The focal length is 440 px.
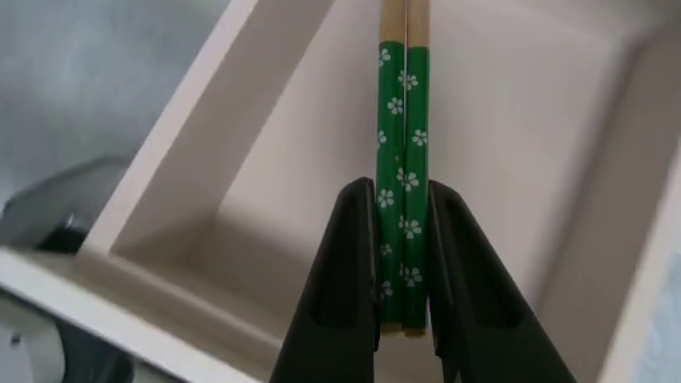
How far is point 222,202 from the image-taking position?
0.453 metres

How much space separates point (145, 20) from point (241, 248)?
25.27 inches

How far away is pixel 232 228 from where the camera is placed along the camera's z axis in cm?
44.8

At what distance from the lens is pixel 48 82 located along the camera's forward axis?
0.855 m

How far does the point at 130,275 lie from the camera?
11.67 inches

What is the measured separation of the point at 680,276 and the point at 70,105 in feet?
3.740

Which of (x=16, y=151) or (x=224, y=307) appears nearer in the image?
(x=224, y=307)

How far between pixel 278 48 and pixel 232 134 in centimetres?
9.7

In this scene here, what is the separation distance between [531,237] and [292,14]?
1.040ft

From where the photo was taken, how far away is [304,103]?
0.468 meters

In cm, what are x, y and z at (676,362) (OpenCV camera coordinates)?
(56.6, 28.8, 68.8)

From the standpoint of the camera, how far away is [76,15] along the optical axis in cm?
88.4

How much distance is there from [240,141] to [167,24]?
1.857 feet

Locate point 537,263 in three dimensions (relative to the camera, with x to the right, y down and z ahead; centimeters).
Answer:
(18.9, 6.9, 40.5)

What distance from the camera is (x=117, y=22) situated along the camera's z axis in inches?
34.47

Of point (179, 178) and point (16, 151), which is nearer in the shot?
point (179, 178)

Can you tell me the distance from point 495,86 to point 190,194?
30.1 centimetres

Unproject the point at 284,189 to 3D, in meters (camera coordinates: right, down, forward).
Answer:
(-0.056, -0.002, 0.452)

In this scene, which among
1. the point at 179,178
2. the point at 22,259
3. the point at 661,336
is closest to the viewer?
the point at 22,259

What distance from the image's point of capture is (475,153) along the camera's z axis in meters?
0.419

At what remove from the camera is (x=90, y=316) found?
0.257 metres

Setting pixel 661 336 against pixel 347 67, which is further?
pixel 661 336

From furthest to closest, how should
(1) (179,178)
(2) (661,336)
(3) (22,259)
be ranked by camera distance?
1. (2) (661,336)
2. (1) (179,178)
3. (3) (22,259)
